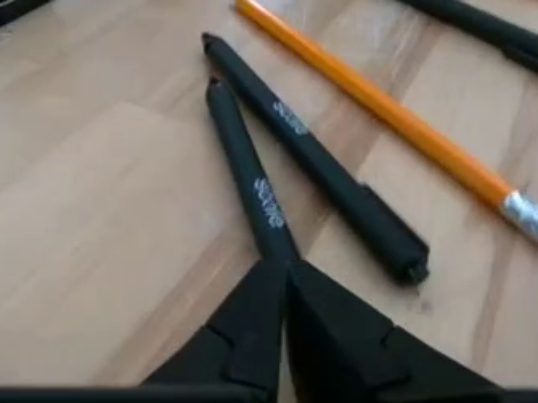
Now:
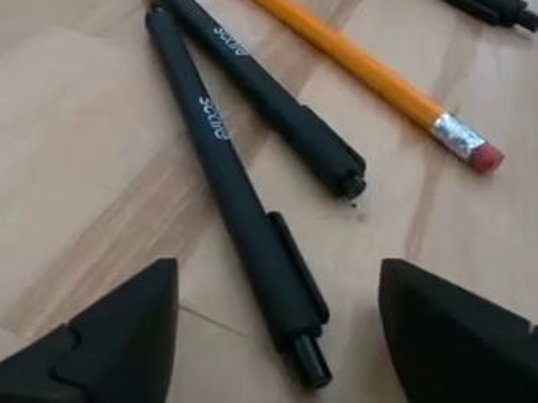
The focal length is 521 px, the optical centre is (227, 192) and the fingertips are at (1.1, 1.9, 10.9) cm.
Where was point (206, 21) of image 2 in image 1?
[266, 96]
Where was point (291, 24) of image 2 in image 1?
[351, 93]
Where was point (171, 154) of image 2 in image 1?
[230, 237]
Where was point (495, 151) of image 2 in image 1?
out of view
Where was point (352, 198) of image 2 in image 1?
[415, 285]
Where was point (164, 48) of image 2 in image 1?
[224, 126]
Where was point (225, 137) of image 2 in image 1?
[281, 224]
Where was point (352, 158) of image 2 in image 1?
[415, 244]
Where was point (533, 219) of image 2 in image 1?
out of view
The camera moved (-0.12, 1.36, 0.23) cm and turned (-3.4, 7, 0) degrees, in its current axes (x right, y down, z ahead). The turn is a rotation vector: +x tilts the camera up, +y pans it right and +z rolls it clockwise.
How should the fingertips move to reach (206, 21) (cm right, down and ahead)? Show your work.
Match in image 1: (266, 96)
Lens distortion: small
Corrected for the turn = (266, 96) rotated by (3.4, -7, 0) degrees = (202, 64)
Parallax in y = 64 - 21 = 43 px
Pixels from centre = 64 - 192 = -128 px
Depth = (focal length × move down - pixels from centre × move ahead) / parallax = (521 × 1.36 - (-128) × 0.23) / 43 = (708.56 - (-29.44)) / 43 = 738 / 43 = 17.2 cm
Right of the camera = (x - centre x) × depth / focal length = (206 - 227) × 17.2 / 521 = -0.7 cm
Down from the camera = (y - centre y) × depth / focal length = (21 - 192) × 17.2 / 521 = -5.6 cm
From the fingertips = (right, down, depth) - fingertips = (-0.7, -5.6, 17.2) - (1.1, 1.9, 10.9) = (-1.8, -7.5, 6.3) cm
Between the fingers? no
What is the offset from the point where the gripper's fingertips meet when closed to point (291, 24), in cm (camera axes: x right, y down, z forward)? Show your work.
Match in image 1: (351, 93)
Lens distortion: small
Corrected for the turn = (351, 93) rotated by (3.4, -7, 0) degrees = (286, 63)
Parallax in y = 63 - 24 = 39 px
Pixels from centre = 63 - 192 = -129 px
Depth = (focal length × move down - pixels from centre × move ahead) / parallax = (521 × 1.36 - (-129) × 0.23) / 39 = (708.56 - (-29.67)) / 39 = 738.23 / 39 = 18.9 cm
Right of the camera = (x - centre x) × depth / focal length = (291 - 227) × 18.9 / 521 = 2.3 cm
Down from the camera = (y - centre y) × depth / focal length = (24 - 192) × 18.9 / 521 = -6.1 cm
From the fingertips = (right, down, depth) - fingertips = (2.3, -6.1, 18.9) - (1.1, 1.9, 10.9) = (1.2, -8.0, 8.0) cm
Between the fingers? no
